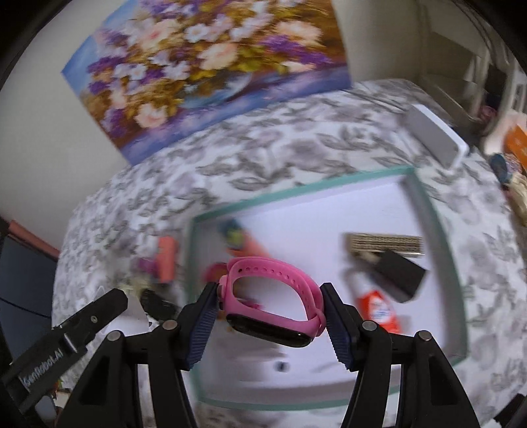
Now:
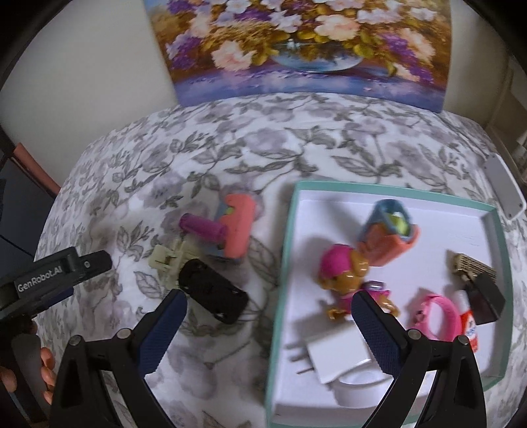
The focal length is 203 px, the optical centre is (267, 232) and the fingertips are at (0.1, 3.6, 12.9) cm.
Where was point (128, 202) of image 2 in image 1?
[108, 257]
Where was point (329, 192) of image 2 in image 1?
[220, 217]
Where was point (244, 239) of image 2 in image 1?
[170, 268]
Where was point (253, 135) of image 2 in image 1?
[175, 183]
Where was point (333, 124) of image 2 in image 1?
[233, 149]
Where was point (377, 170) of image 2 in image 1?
[267, 180]
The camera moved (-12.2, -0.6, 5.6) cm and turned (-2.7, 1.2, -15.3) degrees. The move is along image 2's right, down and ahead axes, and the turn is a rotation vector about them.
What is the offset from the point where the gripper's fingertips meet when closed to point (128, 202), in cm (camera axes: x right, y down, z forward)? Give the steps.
In image 1: (108, 257)
Lens distortion: too large to triangulate
Depth ≈ 25.3 cm
Right of the camera ≈ -20.9 cm
Down from the camera ≈ -4.5 cm
From the fingertips = (right, down, depth) - fingertips = (-20.9, -4.5, 25.3) - (0.1, 3.6, 12.9) = (-21.0, -8.1, 12.4) cm
Would closing now pinch that exact spot? no
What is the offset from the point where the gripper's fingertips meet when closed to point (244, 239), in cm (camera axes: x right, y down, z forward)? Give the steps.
In image 1: (170, 268)
Lens distortion: too large to triangulate
Depth ≈ 19.3 cm
Right of the camera = (x - centre x) * depth / focal length = (244 - 267) * 19.3 / 203 = -2.2 cm
Down from the camera = (y - centre y) * depth / focal length = (239 - 232) * 19.3 / 203 = 0.7 cm
From the fingertips = (right, down, depth) - fingertips = (-2.2, 0.7, 19.3) - (0.1, 3.6, 12.9) = (-2.3, -2.9, 6.4) cm
Would closing now pinch that exact spot? no
